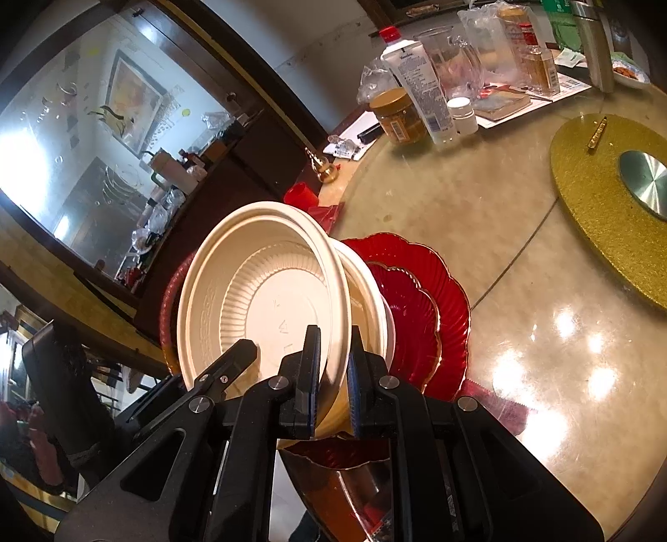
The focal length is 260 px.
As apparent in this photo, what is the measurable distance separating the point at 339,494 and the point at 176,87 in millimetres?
1647

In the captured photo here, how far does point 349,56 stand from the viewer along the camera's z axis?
1164 mm

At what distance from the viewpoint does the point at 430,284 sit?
0.19 meters

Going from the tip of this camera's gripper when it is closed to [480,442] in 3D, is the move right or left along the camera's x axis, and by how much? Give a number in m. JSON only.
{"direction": "right", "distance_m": 0.041}

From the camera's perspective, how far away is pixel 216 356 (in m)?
0.18

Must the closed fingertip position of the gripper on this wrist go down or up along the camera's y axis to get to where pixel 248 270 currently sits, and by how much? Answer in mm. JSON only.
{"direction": "up", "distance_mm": 39}

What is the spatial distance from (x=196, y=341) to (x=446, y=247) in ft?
0.87

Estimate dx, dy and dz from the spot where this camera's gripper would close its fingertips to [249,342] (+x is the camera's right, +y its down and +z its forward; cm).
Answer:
(-5.9, 1.3, 4.5)

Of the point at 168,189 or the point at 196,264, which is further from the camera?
the point at 168,189

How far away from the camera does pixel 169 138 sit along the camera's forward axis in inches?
37.19

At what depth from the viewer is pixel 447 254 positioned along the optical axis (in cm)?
26.4

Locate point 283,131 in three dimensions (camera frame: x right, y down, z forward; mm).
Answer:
(-280, -844, 1348)

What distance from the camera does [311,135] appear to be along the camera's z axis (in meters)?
1.56

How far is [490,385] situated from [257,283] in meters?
0.21

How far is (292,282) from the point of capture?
0.18m

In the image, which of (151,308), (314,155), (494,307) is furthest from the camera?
(151,308)

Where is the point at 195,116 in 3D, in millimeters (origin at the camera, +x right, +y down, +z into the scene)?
(-704, -814, 1024)

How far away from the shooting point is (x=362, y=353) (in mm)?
101

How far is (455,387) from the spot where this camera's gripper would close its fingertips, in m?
0.08

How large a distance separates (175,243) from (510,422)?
111.6cm

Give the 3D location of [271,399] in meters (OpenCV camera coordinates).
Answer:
(-0.019, 0.040, 0.073)

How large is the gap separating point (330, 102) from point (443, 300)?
1.84 m

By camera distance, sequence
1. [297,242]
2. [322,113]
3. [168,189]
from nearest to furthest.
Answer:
1. [297,242]
2. [168,189]
3. [322,113]

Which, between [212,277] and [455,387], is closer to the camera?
[455,387]

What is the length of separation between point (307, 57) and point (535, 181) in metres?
1.69

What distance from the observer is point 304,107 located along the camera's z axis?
1.45 m
